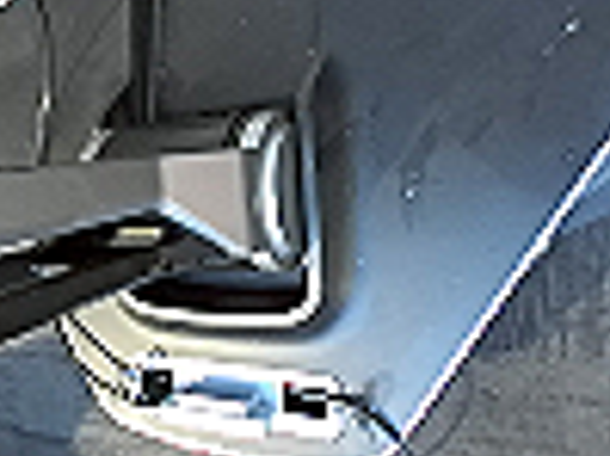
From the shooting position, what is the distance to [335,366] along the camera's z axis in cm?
47.8

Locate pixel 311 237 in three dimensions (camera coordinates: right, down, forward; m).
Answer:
(0.004, 0.008, 0.437)

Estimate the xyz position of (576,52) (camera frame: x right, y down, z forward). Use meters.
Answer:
(0.193, -0.126, 0.404)

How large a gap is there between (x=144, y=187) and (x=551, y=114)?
0.30 m

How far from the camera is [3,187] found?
221 millimetres

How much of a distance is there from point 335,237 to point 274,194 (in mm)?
95

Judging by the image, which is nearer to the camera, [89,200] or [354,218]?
[89,200]

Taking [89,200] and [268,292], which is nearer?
[89,200]

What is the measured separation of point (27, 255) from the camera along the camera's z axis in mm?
316

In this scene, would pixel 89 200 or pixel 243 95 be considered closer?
pixel 89 200

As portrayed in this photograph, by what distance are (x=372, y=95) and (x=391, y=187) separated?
7.8 centimetres

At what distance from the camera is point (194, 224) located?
1.110ft

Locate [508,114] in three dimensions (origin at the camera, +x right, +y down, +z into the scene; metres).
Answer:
(0.152, -0.086, 0.421)

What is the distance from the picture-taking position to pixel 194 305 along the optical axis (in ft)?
1.69

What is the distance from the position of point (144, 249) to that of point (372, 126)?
0.22m

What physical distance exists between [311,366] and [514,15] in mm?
328

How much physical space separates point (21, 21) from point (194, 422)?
18.85 inches

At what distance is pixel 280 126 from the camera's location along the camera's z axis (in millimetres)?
409

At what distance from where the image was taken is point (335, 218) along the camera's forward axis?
46.8 cm

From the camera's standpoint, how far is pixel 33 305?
0.25 m

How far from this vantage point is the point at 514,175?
1.381 feet
